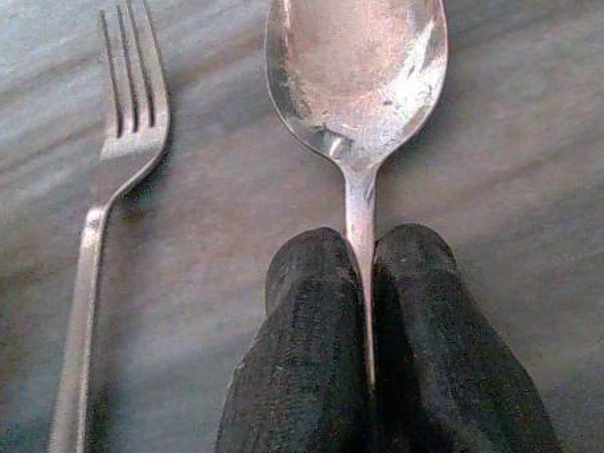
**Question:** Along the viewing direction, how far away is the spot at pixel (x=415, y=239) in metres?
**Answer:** approx. 0.095 meters

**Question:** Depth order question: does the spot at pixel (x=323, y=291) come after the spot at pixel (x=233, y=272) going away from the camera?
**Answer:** no

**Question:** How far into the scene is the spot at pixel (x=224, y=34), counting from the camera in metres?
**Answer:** approx. 0.147 meters

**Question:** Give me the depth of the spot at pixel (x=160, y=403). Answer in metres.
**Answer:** approx. 0.106 meters

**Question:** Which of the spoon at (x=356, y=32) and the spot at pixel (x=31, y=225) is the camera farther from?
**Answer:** the spot at pixel (x=31, y=225)

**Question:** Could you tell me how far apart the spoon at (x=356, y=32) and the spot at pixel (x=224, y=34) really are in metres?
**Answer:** approx. 0.045 meters

